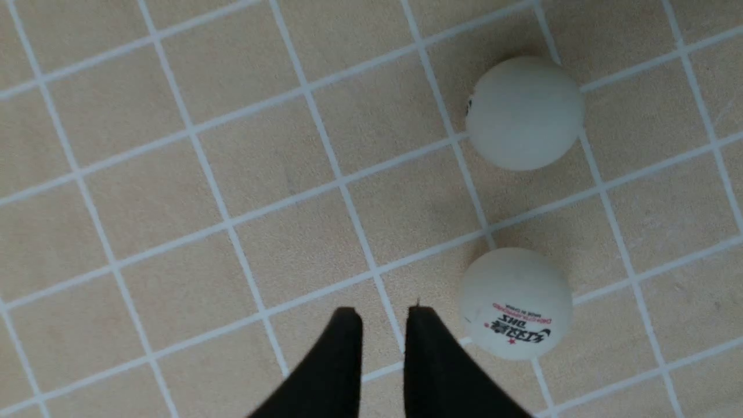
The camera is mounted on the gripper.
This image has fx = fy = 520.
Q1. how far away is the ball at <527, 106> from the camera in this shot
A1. approximately 17.1 centimetres

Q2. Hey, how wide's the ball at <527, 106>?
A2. approximately 3.8 centimetres

